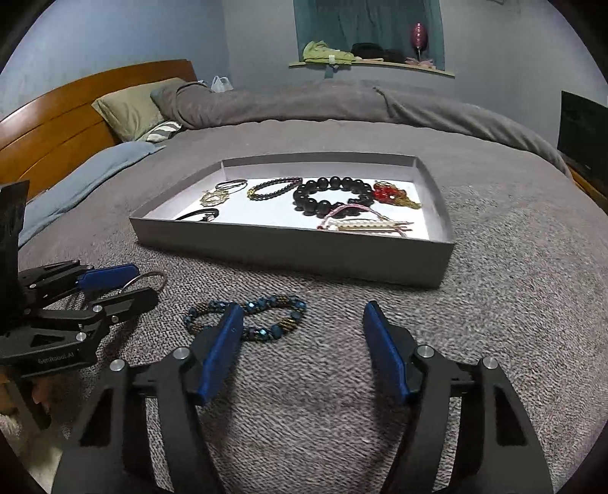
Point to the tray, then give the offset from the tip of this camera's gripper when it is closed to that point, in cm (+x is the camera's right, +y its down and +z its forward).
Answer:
[296,251], offset (-0.3, -3.6, 1.8)

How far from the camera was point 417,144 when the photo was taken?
428 millimetres

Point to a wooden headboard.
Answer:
(57, 125)

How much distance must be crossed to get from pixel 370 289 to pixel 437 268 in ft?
0.144

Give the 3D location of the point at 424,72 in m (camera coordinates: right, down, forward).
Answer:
(1.157, -1.658, 1.489)

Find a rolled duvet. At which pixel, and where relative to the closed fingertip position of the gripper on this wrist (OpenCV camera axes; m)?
(323, 103), offset (0.077, -0.541, 0.561)

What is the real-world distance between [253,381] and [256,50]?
2.654 metres

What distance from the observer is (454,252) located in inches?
6.07

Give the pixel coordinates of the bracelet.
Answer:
(266, 315)

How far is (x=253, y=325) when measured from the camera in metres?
0.130

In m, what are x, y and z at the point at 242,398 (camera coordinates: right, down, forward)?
(-0.029, 0.075, 0.099)

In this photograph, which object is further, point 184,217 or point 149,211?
point 184,217

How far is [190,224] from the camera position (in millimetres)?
163

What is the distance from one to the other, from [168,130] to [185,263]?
1.039m

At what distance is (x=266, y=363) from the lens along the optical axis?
0.360 ft

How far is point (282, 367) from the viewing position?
10.7cm

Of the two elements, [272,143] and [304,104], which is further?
[304,104]

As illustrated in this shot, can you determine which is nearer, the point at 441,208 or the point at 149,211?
the point at 441,208

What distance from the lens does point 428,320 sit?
4.47 inches

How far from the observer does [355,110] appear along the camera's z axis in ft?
2.151

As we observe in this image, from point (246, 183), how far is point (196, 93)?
1.048 m

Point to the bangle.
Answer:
(154, 279)
